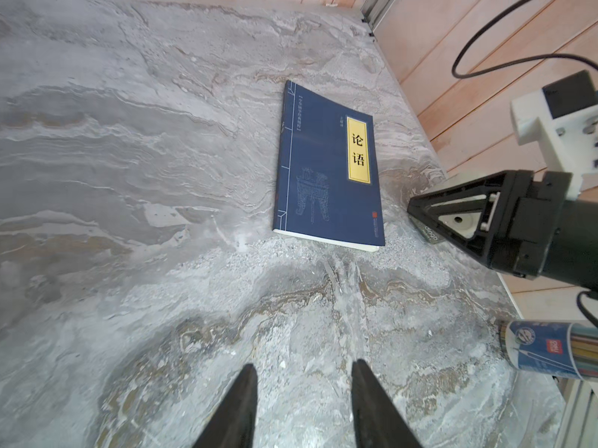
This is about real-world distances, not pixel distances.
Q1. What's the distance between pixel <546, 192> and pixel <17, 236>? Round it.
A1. 35 cm

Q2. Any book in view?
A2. Yes

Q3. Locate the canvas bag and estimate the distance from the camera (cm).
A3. Not visible

